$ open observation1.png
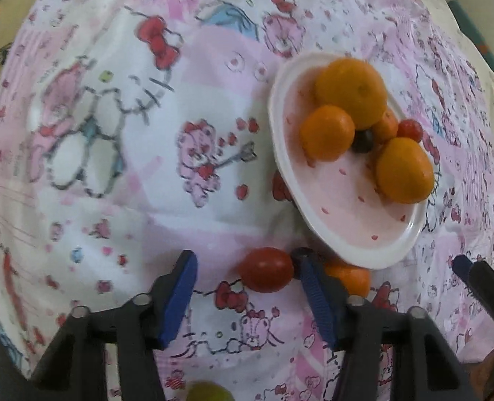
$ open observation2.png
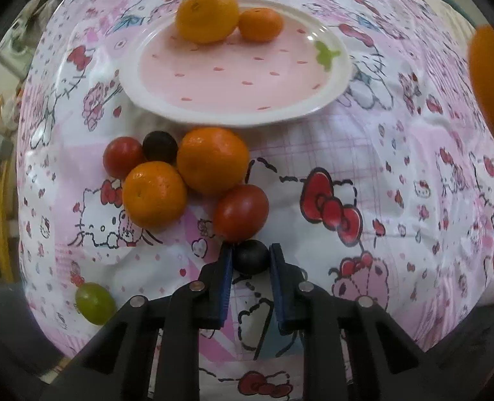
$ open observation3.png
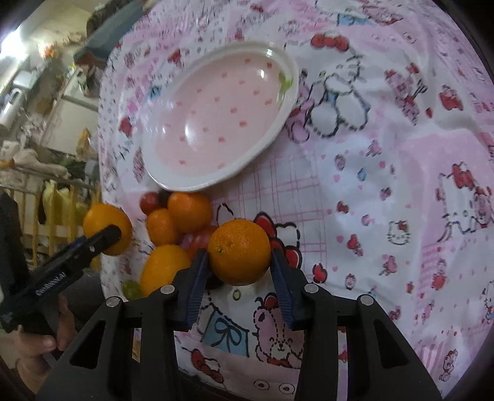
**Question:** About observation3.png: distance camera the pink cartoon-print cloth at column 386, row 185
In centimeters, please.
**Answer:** 10.2 cm.

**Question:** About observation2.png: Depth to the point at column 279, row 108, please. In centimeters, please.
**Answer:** 11.9 cm.

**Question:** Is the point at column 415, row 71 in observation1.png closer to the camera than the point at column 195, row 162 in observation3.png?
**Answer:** No.

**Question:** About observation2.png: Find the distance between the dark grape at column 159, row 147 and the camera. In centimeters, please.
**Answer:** 11.6 cm.

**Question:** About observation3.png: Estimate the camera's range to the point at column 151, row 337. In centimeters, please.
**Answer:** 4.9 cm.

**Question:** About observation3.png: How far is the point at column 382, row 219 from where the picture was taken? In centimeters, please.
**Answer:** 10.0 cm.

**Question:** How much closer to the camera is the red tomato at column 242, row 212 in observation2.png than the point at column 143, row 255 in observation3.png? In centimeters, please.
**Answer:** 10.4 cm.

